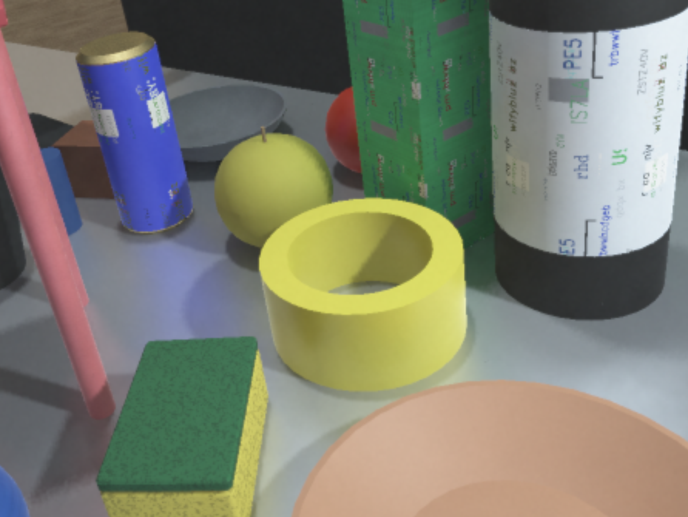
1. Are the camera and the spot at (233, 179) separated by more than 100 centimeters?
no
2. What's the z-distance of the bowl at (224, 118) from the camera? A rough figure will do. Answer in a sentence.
The depth is 67 centimeters.
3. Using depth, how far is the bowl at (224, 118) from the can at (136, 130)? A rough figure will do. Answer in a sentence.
That's roughly 19 centimeters.
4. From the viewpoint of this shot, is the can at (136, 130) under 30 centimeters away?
no
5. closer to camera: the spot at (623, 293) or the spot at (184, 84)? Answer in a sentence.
The spot at (623, 293) is the nearer one.
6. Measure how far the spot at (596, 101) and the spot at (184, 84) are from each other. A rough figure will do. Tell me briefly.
52 centimeters or so.
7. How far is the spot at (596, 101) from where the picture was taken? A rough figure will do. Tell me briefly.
Roughly 35 centimeters from the viewpoint.
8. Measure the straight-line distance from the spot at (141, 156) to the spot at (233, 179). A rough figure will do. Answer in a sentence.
It comes to 8 centimeters.
